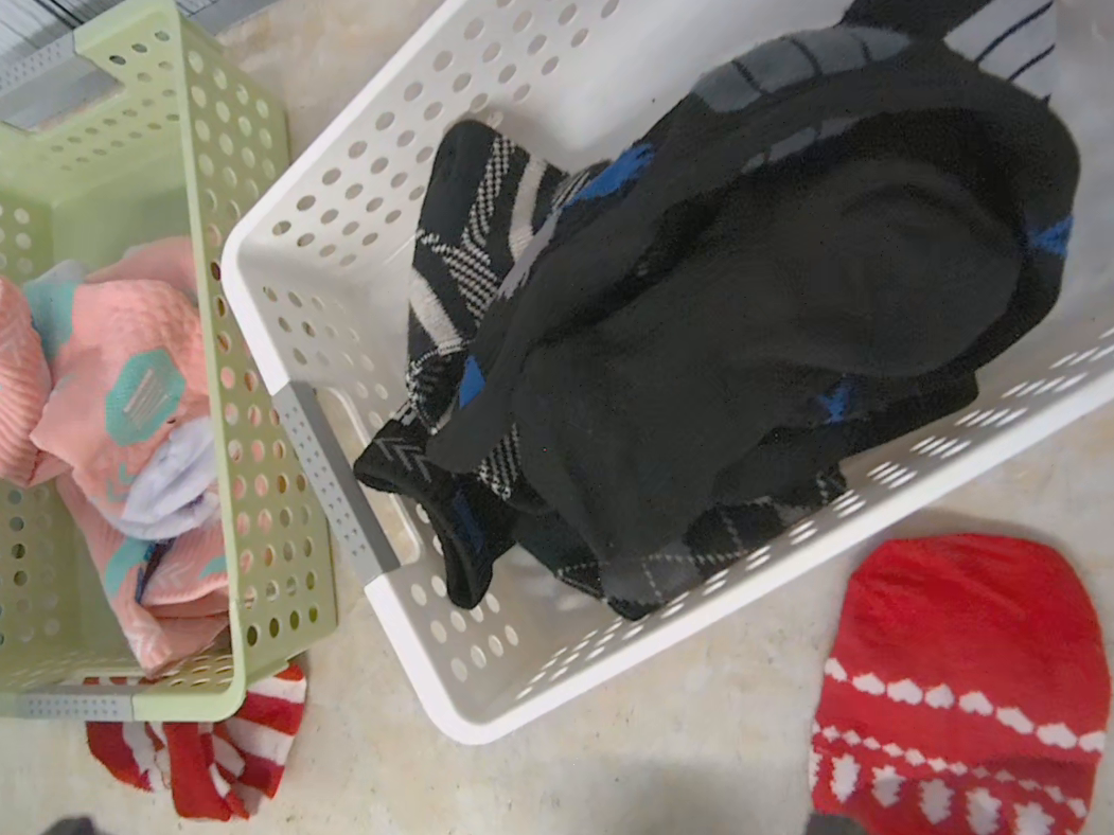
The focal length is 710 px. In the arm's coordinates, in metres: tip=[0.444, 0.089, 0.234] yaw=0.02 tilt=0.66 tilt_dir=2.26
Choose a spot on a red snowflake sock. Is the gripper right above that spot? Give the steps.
Red snowflake sock: pixel (967, 679)
Spot straight below the gripper: (656, 621)
Offset right in the picture ≈ 0.091 m
Offset up in the picture ≈ -0.024 m
Picture right, in the arm's axes = (cos(yaw), sin(yaw)) = (cos(0.02), sin(0.02)) = (1.000, 0.020)
Picture up, in the arm's axes = (-sin(yaw), cos(yaw)) = (-0.020, 1.000)
Move = offset right × picture right + offset up × picture up = 0.091 × (1.000, 0.020) + (-0.024) × (-0.020, 1.000) = (0.091, -0.022) m
Goal = tip + move = (0.444, 0.089) + (0.091, -0.022) = (0.535, 0.067) m
Length of the move = √(0.091² + (-0.022)²) = 0.094 m
Lined up (within 0.02 m)? 0.094 ≥ 0.02, so no
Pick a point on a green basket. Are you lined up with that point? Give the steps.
Green basket: pixel (119, 144)
Spot straight below the gripper: (656, 621)
Offset right in the picture ≈ -0.309 m
Offset up in the picture ≈ 0.212 m
Picture right, in the arm's axes = (cos(yaw), sin(yaw)) = (cos(0.02), sin(0.02)) = (1.000, 0.020)
Picture up, in the arm's axes = (-sin(yaw), cos(yaw)) = (-0.020, 1.000)
Move = offset right × picture right + offset up × picture up = -0.309 × (1.000, 0.020) + 0.212 × (-0.020, 1.000) = (-0.313, 0.206) m
Goal = tip + move = (0.444, 0.089) + (-0.313, 0.206) = (0.131, 0.295) m
Length of the move = √((-0.313)² + 0.206²) = 0.375 m
Lined up (within 0.02 m)? 0.375 ≥ 0.02, so no
